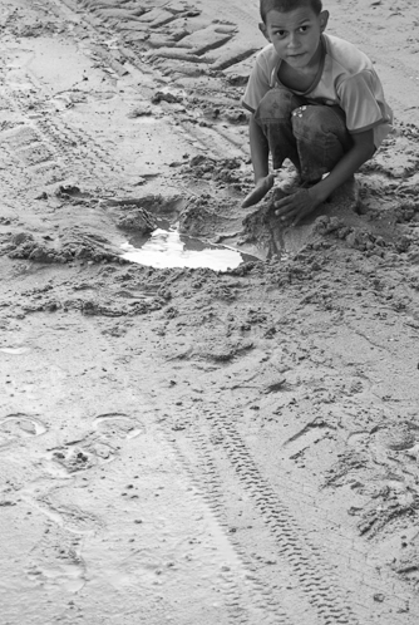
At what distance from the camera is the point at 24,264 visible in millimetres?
4038

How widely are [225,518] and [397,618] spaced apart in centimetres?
55

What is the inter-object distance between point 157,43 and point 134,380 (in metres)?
3.53

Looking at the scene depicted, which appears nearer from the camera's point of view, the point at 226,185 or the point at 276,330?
the point at 276,330

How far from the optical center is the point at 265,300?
3.78 meters

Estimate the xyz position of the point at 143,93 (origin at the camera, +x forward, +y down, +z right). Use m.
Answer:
(5.70, -1.22, -0.37)

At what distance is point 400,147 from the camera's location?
15.9ft

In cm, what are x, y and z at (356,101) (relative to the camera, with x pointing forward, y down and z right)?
(399, -83, 58)

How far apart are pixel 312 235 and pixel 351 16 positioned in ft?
9.48

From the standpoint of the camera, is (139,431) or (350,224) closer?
(139,431)

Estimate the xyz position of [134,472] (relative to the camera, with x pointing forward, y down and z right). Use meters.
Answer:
(2.91, 0.46, -0.21)

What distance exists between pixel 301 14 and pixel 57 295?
1404mm

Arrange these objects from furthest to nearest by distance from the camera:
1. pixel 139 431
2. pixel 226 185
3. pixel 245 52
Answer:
pixel 245 52, pixel 226 185, pixel 139 431

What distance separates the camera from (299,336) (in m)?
3.55

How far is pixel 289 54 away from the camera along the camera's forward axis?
3.92 m

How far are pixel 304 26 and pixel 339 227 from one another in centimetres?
79

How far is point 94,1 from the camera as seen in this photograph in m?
7.04

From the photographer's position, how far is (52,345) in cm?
355

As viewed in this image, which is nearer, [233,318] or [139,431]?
[139,431]

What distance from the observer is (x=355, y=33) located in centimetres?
624

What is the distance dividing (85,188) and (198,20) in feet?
7.64

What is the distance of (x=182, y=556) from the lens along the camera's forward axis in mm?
2604

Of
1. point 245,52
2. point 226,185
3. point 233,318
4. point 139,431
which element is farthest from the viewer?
point 245,52
